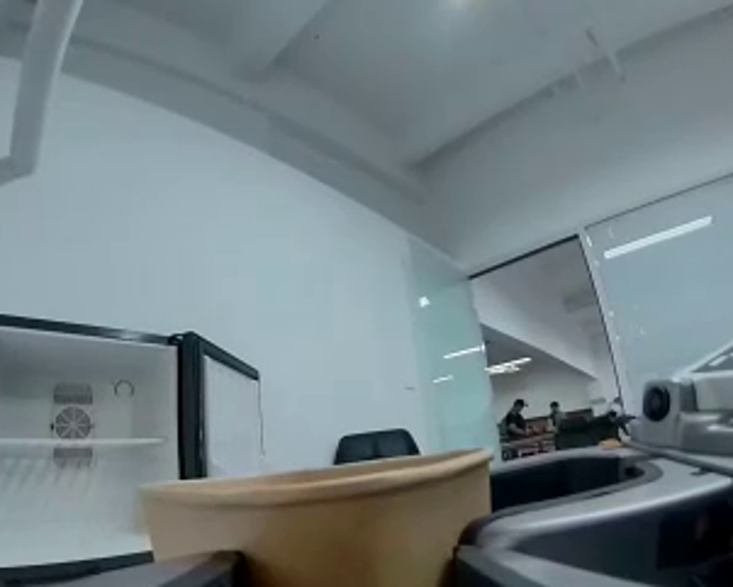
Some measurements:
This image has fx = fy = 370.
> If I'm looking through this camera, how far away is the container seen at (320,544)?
68 millimetres
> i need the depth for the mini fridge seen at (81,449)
648 millimetres
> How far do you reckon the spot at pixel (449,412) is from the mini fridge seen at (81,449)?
1977 millimetres
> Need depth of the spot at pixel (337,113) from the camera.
2640 millimetres
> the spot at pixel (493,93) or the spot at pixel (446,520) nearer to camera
the spot at pixel (446,520)
